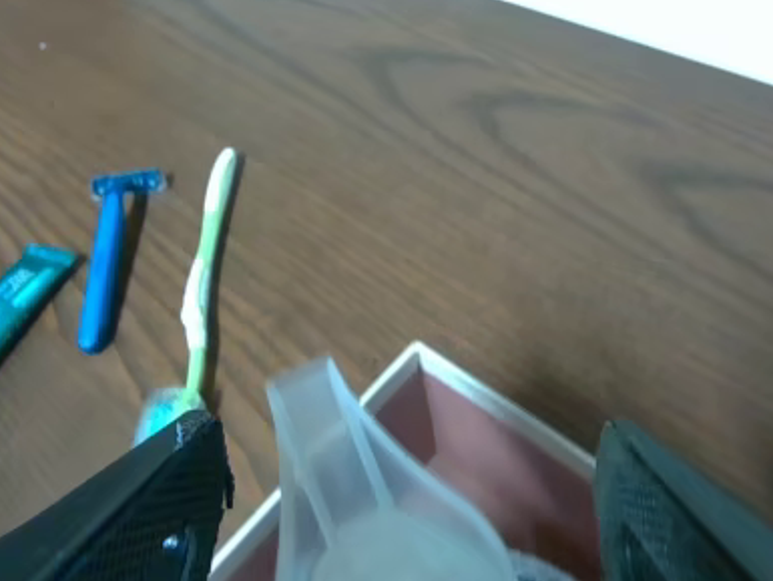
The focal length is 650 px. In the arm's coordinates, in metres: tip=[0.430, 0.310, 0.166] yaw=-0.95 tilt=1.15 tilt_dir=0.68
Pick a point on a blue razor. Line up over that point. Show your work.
Blue razor: at (147, 181)
Going straight down, the gripper lands: below the image
Error right in the image: about -0.171 m
Error up in the image: about 0.232 m
Image right, in the arm's axes = (cos(yaw), sin(yaw)) = (cos(-0.95), sin(-0.95)) = (0.582, -0.813)
Image up, in the arm's axes = (-sin(yaw), cos(yaw)) = (0.813, 0.582)
Move = error right * image right + error up * image up = -0.171 * (0.582, -0.813) + 0.232 * (0.813, 0.582) = (0.089, 0.274) m
Target = tip + move = (0.430, 0.310) + (0.089, 0.274) = (0.519, 0.584) m
Length of the move = sqrt(0.089^2 + 0.274^2) = 0.288 m
Already lined up (within 0.02 m)? 0.288 >= 0.02, so no
